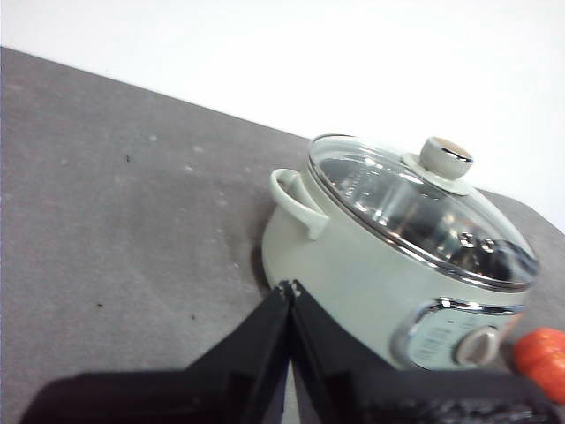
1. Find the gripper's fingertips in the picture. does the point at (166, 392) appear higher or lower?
lower
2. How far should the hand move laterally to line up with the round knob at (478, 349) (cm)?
right: 14.7 cm
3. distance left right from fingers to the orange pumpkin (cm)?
right: 27.1 cm
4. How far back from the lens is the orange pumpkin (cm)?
43.3 cm
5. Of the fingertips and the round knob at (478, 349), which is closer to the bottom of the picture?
the round knob at (478, 349)
